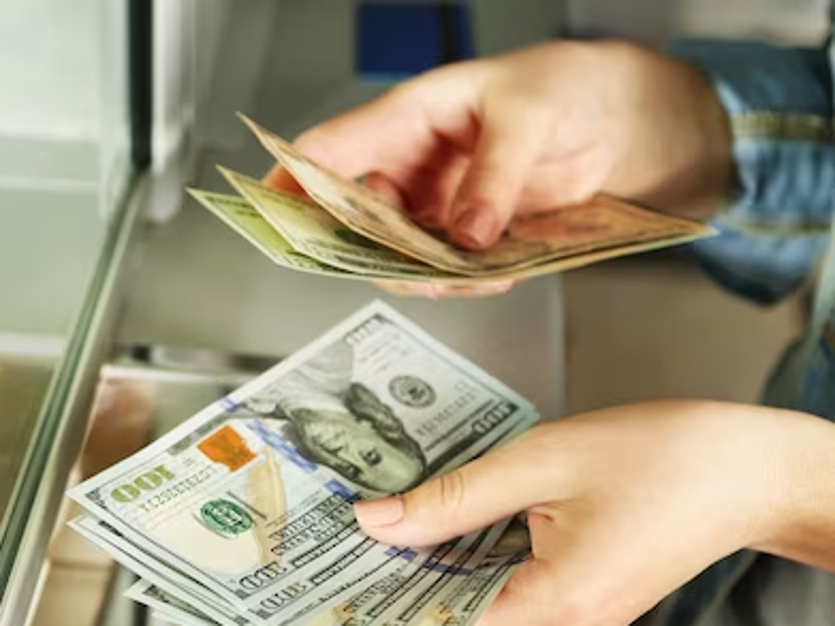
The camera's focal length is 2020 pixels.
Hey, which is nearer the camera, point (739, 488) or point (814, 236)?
Point (739, 488)
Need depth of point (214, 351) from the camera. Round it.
0.67m
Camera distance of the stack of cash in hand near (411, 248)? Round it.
0.61m
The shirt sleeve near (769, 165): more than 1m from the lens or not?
No
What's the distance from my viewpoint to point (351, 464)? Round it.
0.59m
